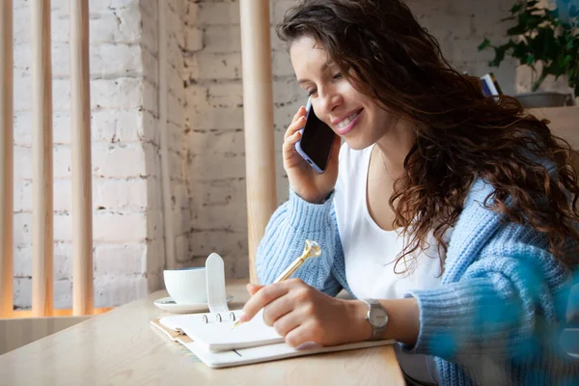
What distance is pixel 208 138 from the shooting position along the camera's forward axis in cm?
181

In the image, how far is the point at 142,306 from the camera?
1070 millimetres

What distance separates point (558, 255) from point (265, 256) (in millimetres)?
530

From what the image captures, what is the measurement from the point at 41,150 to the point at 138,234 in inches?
13.8

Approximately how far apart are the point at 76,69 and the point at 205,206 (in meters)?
0.68

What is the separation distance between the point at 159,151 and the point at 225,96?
34 cm

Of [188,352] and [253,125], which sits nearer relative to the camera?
[188,352]

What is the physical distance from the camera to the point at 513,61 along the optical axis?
1.90m

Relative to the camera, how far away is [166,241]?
1588 mm

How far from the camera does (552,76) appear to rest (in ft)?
6.37

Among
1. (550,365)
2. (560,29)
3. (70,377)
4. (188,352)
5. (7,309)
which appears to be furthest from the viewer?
(560,29)

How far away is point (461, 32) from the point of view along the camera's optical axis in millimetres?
1887

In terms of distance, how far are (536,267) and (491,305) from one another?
93mm

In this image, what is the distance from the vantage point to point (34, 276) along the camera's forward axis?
3.89 ft

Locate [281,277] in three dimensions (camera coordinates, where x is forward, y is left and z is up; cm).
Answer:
(71, 1, -10)

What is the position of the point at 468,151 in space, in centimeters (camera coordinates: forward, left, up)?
(94, -29, 7)

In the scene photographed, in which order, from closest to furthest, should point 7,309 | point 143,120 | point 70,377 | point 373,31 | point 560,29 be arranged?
point 70,377
point 373,31
point 7,309
point 143,120
point 560,29

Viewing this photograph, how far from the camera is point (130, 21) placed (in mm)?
1438

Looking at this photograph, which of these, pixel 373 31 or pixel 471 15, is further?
pixel 471 15

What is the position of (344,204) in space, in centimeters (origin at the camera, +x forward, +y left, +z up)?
(109, -11, -2)

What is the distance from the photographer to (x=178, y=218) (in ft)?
5.60

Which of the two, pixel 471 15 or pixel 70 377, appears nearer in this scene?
pixel 70 377

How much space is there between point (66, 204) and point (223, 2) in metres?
0.81
